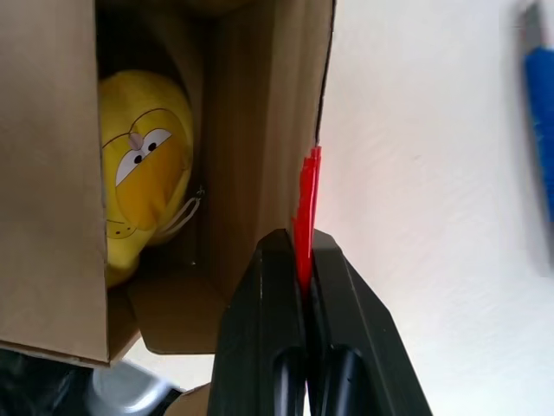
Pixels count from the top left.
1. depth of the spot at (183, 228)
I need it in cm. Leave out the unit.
16.9
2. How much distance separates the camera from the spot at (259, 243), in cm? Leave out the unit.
7.5
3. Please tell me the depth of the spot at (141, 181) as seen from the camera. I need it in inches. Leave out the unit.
5.0
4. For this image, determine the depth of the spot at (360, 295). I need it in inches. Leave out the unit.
2.6
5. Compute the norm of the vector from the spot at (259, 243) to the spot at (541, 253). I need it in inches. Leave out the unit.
8.3
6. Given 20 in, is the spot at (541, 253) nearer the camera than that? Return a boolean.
True
